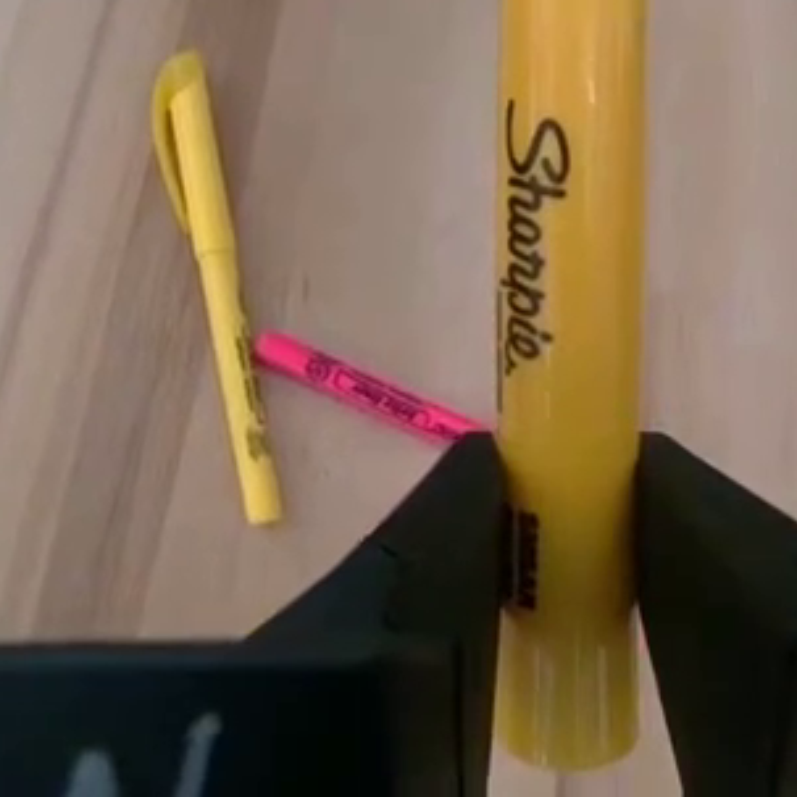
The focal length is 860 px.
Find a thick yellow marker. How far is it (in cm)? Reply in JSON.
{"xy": [572, 74], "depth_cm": 9.1}
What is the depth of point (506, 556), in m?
0.10
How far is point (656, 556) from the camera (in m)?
0.09
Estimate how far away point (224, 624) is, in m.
0.22
